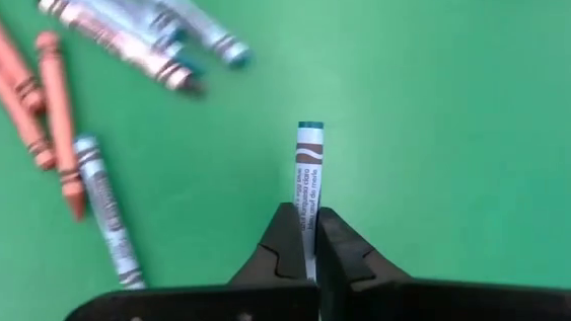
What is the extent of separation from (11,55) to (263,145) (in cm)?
12.8

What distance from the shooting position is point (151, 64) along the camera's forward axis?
0.513 feet

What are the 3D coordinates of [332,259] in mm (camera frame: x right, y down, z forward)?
(10, 22, 72)

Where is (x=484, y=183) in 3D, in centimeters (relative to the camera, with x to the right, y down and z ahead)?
(10.6, 1.3, 17.7)

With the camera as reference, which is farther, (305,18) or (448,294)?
(305,18)

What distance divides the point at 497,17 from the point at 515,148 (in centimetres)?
7.1

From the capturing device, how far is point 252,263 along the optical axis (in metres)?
0.068

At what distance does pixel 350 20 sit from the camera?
0.171m

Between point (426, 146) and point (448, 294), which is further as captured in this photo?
point (426, 146)

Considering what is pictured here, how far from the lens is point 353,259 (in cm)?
6.9

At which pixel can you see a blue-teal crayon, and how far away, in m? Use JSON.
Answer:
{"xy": [310, 171], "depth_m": 0.101}

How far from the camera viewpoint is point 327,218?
94mm

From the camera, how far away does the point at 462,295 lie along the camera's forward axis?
0.120 feet

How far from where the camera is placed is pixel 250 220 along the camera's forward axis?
0.535 ft

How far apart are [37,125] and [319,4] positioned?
0.151m

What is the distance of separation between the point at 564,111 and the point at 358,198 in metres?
0.126

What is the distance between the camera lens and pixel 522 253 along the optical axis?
0.586ft

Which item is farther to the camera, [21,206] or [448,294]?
[21,206]
